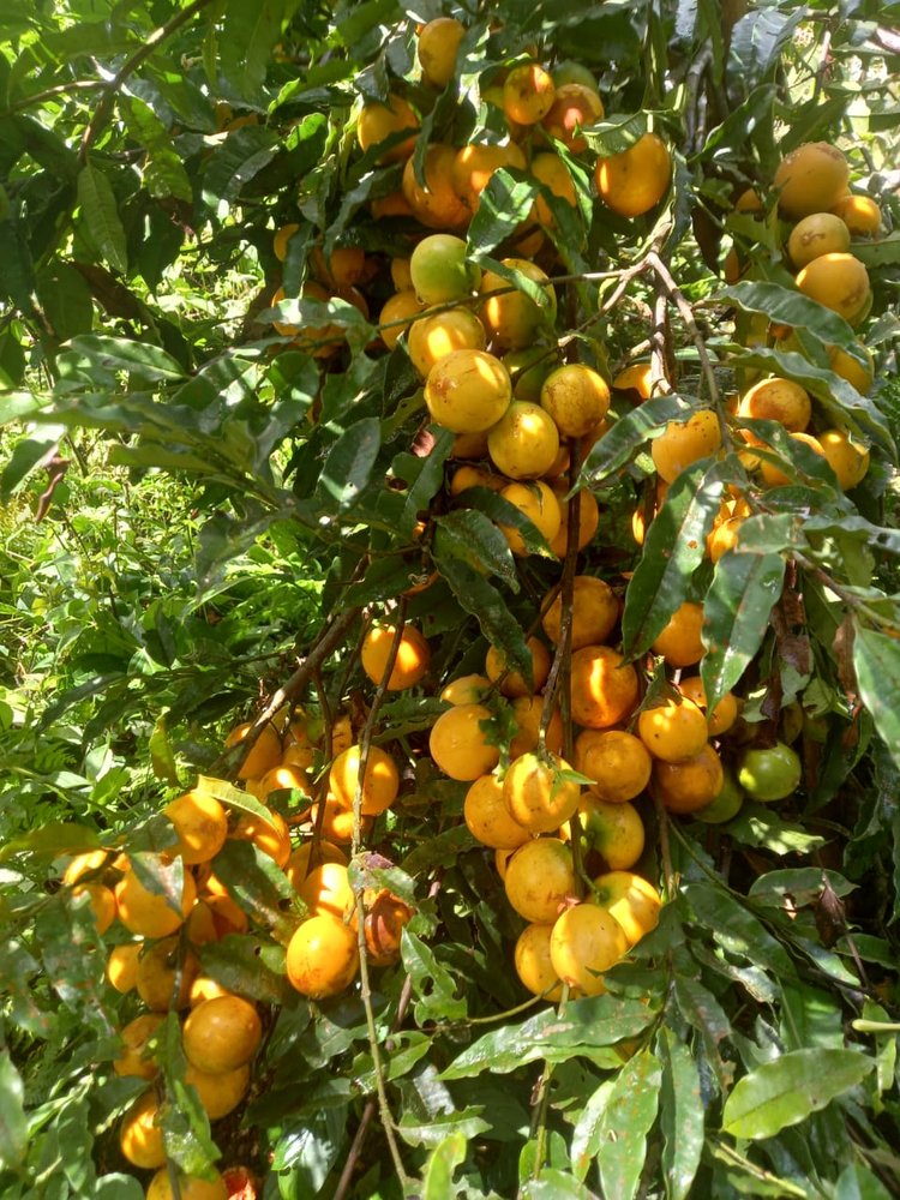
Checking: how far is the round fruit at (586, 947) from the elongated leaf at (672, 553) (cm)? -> 20cm
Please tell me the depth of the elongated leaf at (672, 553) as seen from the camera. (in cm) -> 59cm
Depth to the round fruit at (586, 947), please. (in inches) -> 24in
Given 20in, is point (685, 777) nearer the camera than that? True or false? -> false
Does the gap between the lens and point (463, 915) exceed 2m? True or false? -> false
